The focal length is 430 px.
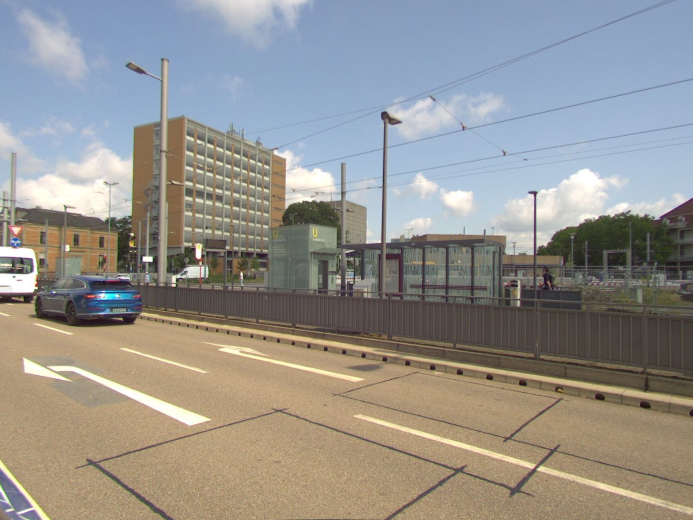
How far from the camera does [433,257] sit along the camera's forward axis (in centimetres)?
2012

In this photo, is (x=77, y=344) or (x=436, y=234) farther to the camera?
(x=436, y=234)

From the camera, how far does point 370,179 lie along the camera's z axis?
886 inches

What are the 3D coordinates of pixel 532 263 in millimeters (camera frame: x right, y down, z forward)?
(7399, 144, 17466)

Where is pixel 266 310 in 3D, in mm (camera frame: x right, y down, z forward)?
(-2113, 1289, 11290)

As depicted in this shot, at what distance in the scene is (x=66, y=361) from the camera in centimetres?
729

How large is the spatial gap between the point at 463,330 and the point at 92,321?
30.7ft

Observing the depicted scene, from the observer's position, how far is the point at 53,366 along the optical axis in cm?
691

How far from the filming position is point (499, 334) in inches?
293

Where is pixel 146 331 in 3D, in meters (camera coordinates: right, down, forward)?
(-5.60, 1.94, 11.90)

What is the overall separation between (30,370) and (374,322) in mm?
6034

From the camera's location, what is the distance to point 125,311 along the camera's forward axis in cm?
1025

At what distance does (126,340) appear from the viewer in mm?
10109

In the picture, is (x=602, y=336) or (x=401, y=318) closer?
(x=602, y=336)

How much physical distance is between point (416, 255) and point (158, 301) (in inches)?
497

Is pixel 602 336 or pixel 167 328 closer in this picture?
pixel 602 336

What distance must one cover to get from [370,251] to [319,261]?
406cm

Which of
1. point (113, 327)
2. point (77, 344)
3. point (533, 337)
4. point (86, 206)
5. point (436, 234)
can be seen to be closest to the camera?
point (533, 337)

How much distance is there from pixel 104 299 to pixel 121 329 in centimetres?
161

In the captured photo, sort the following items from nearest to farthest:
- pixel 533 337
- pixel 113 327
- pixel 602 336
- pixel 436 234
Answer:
1. pixel 602 336
2. pixel 533 337
3. pixel 113 327
4. pixel 436 234

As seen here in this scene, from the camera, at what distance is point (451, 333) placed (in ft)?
26.4

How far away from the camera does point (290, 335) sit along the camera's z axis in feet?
34.4

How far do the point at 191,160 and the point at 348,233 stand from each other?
1321 centimetres
